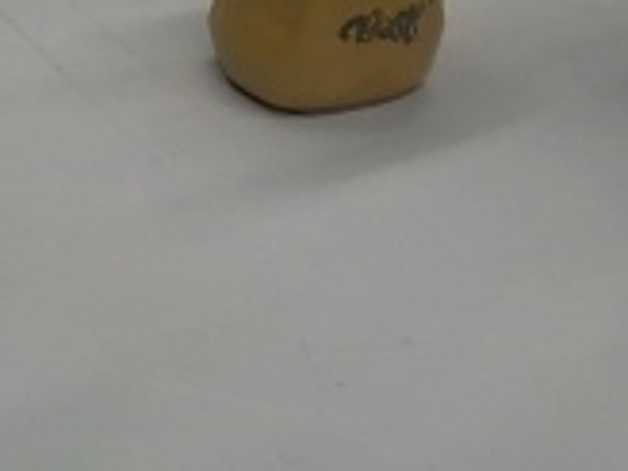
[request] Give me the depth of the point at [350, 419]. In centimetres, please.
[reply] about 18.8 cm
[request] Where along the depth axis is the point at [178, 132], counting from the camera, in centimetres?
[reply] about 27.1 cm
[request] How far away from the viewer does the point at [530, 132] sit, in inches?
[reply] about 11.8 in
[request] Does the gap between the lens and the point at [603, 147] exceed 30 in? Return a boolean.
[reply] false
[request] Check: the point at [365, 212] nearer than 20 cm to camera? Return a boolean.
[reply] false
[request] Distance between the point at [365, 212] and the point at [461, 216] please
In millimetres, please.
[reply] about 29 mm
